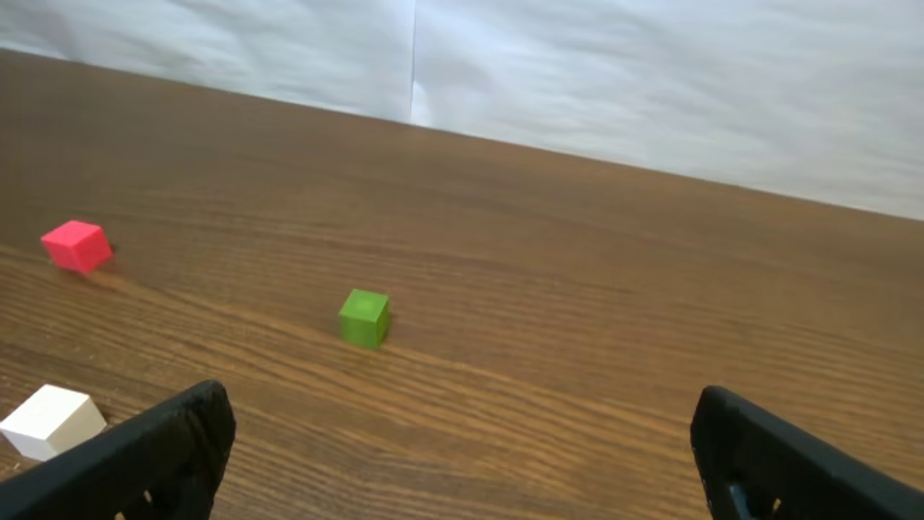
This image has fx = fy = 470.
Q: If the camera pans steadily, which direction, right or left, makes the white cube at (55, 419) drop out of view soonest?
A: Right
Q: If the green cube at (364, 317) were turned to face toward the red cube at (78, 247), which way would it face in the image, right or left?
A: Left
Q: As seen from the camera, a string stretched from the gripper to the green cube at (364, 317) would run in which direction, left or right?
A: Left
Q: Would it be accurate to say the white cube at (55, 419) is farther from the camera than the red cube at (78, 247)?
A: No
